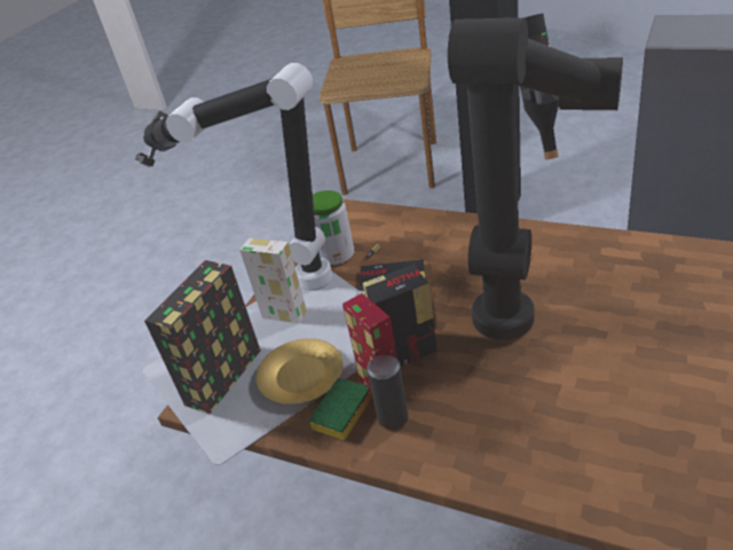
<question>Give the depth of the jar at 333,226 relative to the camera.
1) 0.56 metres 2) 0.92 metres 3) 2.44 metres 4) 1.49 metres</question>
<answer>4</answer>
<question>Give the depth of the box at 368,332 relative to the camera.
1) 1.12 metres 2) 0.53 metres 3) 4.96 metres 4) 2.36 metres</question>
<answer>1</answer>
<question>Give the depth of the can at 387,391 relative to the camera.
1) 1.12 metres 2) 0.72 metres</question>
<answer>1</answer>
